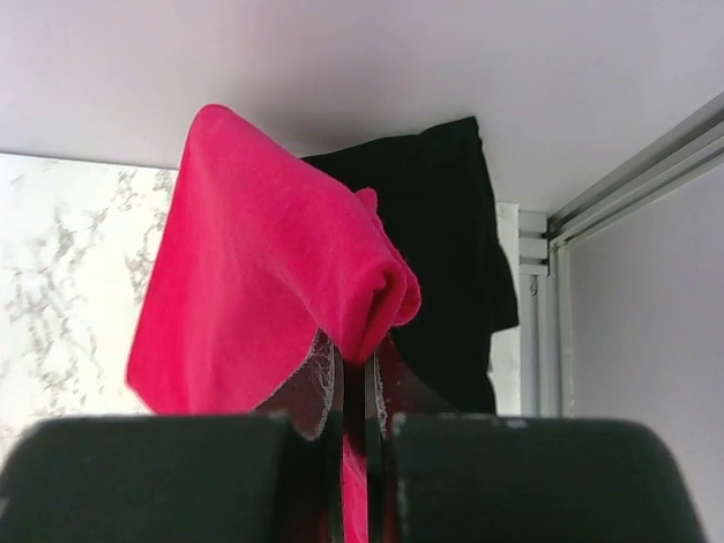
**What is the distance between the camera and the point at [193, 262]? A rough figure will do.**
27 centimetres.

**If you measured from the camera, how much farther would the point at [612, 415] be than the point at [54, 431]? A rough figure will do.**
35 centimetres.

**Range to the point at [162, 88]? A rough figure will do.**
33 centimetres.

**So how far away from us is the point at [313, 120] in this picture? A rough figure will do.**
35 centimetres.

**How far are the point at [54, 431] and the point at [313, 120] from each other? A rough figure will do.**
34 centimetres.

**Looking at this photo, what's the depth of the point at [710, 90]? A rough figure will do.**
28 centimetres.

**Estimate the distance from the camera to the point at [723, 394]. A rough figure will do.**
28 centimetres.

